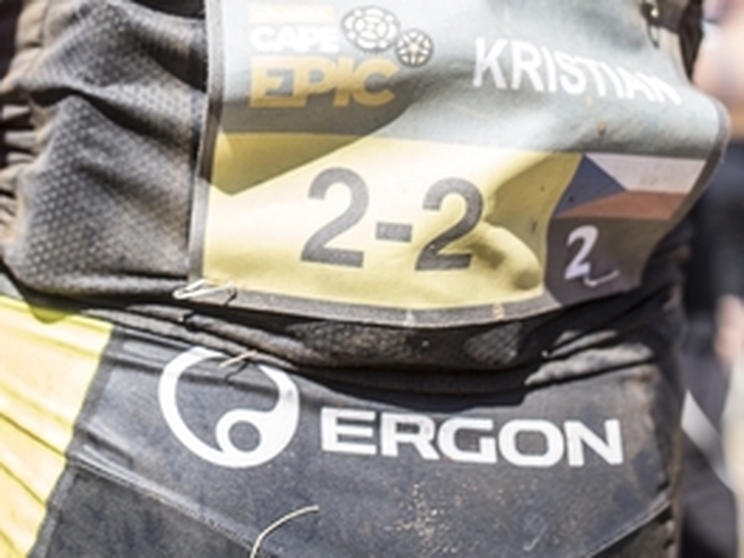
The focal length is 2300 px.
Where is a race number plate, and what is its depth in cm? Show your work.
Pixel: (441, 128)
Opposite edges: (204, 145), (722, 116)
Size in pixels = √((722 − 204)² + (145 − 116)²) = 519 px
Real size ≈ 22.0 cm
Distance = focal length × real size ÷ size in pixels = 2300 × 22.0 ÷ 519 = 97.5 cm
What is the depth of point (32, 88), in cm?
100.9
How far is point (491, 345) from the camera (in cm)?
99.1
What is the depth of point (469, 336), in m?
0.99
